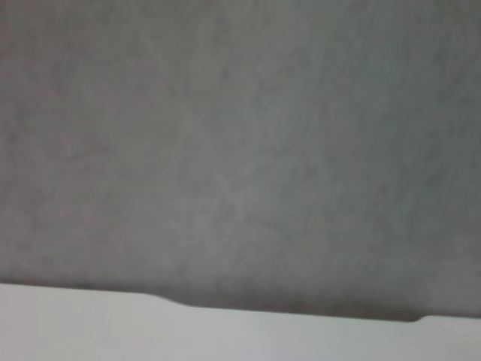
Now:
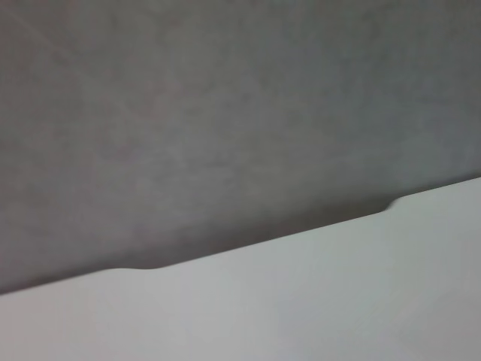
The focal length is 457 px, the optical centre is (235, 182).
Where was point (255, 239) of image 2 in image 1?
[281, 310]
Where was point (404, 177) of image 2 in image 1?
[435, 297]
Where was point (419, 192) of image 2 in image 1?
[446, 317]
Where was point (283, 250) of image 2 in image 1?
[308, 326]
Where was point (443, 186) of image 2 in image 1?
[469, 318]
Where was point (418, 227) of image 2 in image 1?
[442, 347]
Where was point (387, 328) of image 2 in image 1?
out of view
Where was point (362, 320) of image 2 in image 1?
out of view
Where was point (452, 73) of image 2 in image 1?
out of view
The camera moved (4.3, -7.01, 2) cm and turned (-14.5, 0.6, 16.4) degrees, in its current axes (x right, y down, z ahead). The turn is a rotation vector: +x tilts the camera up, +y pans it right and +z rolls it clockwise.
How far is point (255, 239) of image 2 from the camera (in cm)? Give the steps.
Match in image 1: (281, 310)
Lens distortion: small
Without the rotation = (281, 310) rotated by (14.5, -0.6, -16.4) degrees = (292, 176)
Shift in y = 176 − 239 = -63 px
Pixels from centre = 176 − 182 = -6 px
Depth = (focal length × move down − pixels from centre × move ahead) ÷ shift = (457 × (-7.01) − (-6) × 2) ÷ (-63) = (-3203.57 − (-12)) ÷ (-63) = -3191.57 ÷ (-63) = 50.7 cm
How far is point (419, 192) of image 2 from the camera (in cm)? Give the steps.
Match in image 1: (446, 317)
Lens distortion: small
Without the rotation = (446, 317) rotated by (14.5, -0.6, -16.4) degrees = (448, 137)
Shift in y = 137 − 192 = -55 px
Pixels from centre = 137 − 182 = -45 px
Depth = (focal length × move down − pixels from centre × move ahead) ÷ shift = (457 × (-7.01) − (-45) × 2) ÷ (-55) = (-3203.57 − (-90)) ÷ (-55) = -3113.57 ÷ (-55) = 56.6 cm
